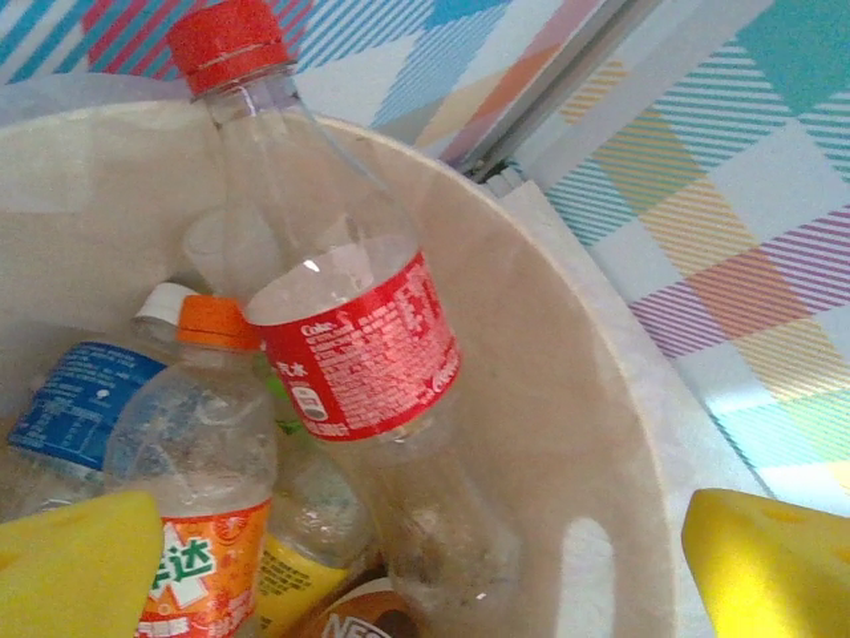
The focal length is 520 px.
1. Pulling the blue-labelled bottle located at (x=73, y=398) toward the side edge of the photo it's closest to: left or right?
left
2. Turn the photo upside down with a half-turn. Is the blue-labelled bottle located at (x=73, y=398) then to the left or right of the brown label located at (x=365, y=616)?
right
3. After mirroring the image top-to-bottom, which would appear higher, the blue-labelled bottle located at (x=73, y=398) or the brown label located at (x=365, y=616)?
the brown label
